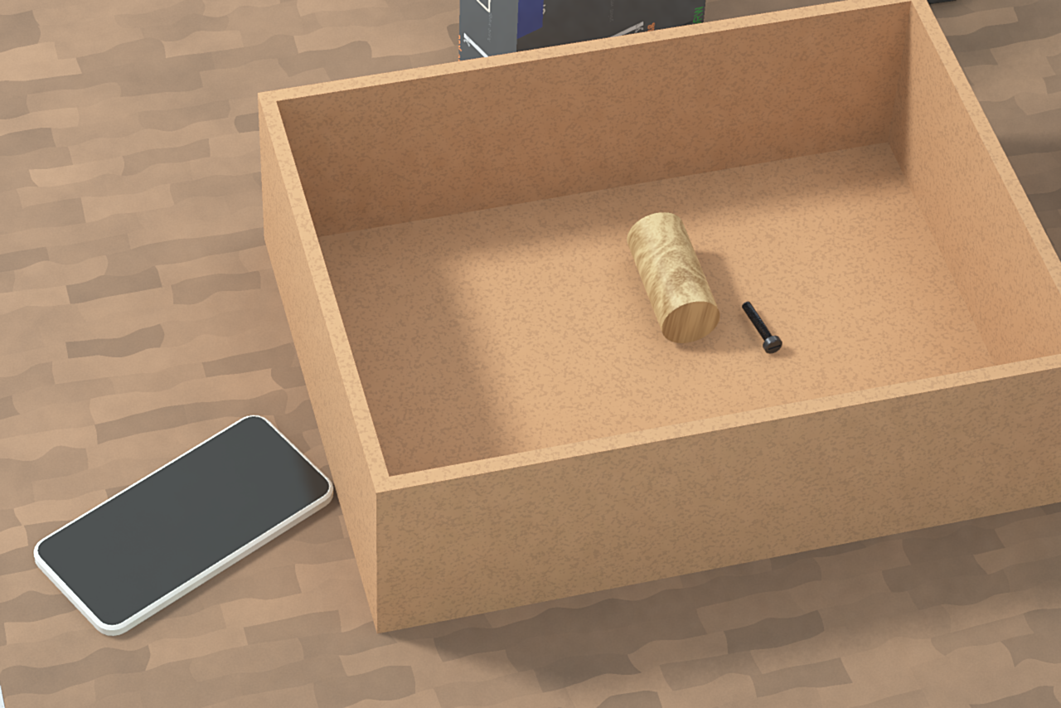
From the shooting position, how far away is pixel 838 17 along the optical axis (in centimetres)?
183.1

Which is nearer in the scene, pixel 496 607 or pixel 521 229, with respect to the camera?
pixel 496 607

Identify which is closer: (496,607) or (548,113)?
(496,607)

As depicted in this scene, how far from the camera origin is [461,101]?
180.1 centimetres

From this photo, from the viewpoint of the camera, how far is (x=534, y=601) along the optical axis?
1.682 meters

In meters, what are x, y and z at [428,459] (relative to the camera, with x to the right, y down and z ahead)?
(-0.057, 0.059, 1.743)

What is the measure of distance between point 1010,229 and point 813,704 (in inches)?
11.72

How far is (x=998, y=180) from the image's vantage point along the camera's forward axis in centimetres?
174.6

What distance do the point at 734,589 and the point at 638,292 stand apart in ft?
0.726

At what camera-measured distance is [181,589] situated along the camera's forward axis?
65.86 inches

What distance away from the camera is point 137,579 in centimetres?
167.5

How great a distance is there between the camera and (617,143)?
6.108ft

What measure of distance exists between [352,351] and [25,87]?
303 millimetres

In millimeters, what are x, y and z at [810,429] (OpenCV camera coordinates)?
(147, 40, 1632)

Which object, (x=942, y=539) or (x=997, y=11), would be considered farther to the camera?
(x=997, y=11)

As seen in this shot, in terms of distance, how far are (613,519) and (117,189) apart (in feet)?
1.378

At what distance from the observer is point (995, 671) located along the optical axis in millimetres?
1663
